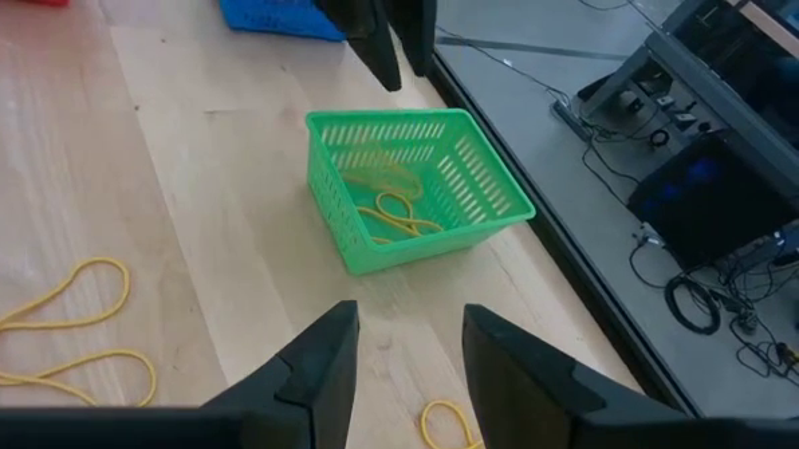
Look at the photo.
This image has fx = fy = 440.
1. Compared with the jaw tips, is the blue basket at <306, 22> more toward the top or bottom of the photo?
top
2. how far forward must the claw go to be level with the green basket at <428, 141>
28 centimeters
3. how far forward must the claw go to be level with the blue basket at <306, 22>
37 centimeters
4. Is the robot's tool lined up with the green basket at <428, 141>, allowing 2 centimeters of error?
no
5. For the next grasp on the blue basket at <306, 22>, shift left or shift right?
left
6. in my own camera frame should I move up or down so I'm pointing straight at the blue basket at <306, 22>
up
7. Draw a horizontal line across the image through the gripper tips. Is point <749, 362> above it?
no
